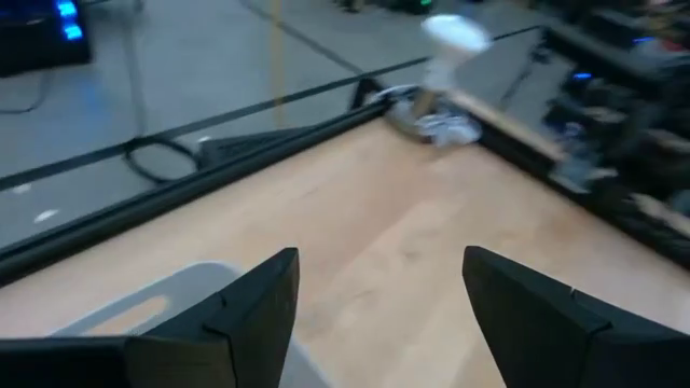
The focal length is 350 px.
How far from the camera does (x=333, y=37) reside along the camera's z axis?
10.454ft

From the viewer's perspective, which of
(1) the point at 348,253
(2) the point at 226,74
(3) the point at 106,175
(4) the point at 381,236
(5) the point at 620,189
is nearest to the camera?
(1) the point at 348,253

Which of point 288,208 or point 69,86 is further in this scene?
point 69,86

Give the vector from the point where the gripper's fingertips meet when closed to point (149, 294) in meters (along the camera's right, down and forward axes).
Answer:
(-0.132, 0.041, 0.103)

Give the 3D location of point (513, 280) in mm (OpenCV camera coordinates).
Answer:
(38, 19, 80)

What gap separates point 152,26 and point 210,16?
0.526 metres

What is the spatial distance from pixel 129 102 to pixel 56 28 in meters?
0.529

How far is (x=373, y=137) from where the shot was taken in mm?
547

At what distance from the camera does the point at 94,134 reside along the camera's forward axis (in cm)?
158.8

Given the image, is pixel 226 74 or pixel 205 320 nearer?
pixel 205 320

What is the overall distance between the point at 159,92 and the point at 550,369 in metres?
2.252

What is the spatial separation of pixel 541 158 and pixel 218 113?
5.710 ft

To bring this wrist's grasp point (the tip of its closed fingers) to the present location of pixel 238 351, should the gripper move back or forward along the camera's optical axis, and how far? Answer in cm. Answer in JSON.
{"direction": "back", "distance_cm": 4.7}

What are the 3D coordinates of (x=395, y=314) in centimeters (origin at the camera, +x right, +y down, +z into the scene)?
(4.5, 11.0, 33.1)

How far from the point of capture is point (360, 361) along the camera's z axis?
0.290 metres

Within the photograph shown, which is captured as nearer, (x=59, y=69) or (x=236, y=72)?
(x=59, y=69)

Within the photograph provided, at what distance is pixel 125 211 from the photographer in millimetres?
319

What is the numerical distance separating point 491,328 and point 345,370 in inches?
8.78

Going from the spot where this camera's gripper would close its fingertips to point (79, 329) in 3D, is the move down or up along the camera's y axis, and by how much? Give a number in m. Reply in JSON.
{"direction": "down", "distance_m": 0.055}

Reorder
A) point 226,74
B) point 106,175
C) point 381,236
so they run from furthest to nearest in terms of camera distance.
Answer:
1. point 226,74
2. point 106,175
3. point 381,236

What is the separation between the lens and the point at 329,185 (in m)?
0.439

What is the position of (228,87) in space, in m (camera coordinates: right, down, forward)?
(-0.735, -0.675, 2.137)

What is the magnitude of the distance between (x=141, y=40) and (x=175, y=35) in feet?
0.808

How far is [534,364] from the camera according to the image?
73mm

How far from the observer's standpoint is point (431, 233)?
42.2cm

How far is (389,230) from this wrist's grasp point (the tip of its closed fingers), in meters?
0.303

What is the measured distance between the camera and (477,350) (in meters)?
0.324
